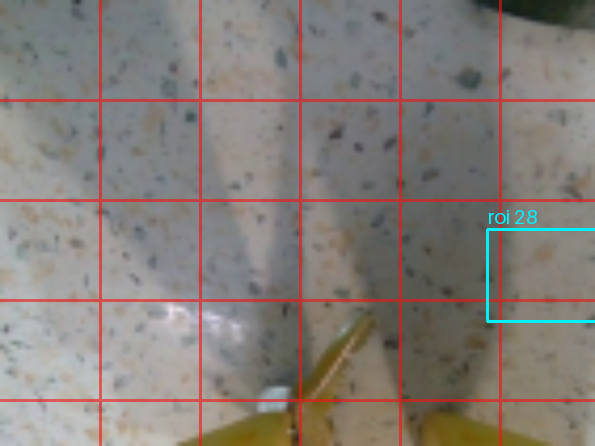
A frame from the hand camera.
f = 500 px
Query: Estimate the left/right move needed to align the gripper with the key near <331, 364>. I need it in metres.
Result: Left 0.004 metres
